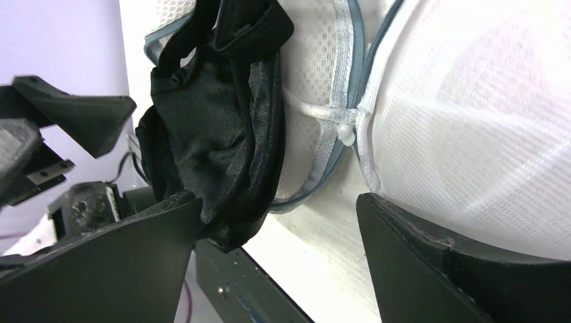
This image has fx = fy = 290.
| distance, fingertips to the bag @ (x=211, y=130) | 3.2 in |
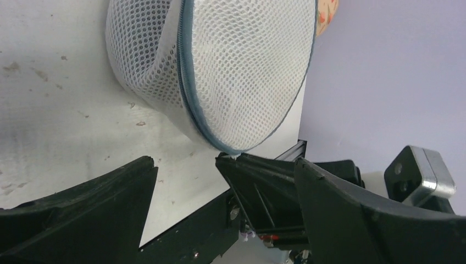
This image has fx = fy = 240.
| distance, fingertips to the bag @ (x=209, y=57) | 2.6 in |
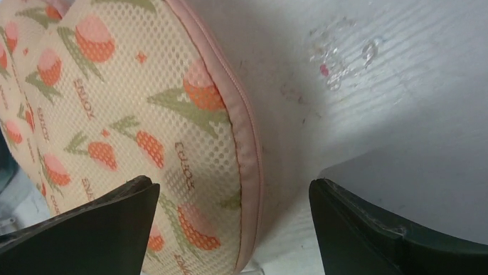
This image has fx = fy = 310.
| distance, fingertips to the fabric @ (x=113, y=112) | 2.8 in |
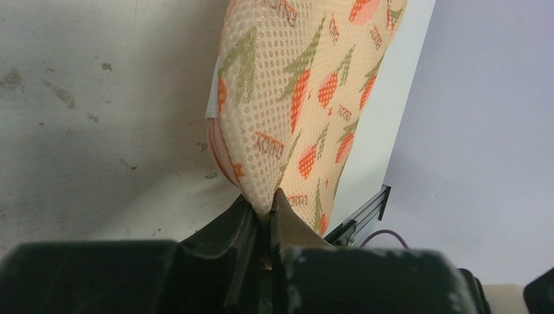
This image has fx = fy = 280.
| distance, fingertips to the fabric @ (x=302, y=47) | 2.9 in |
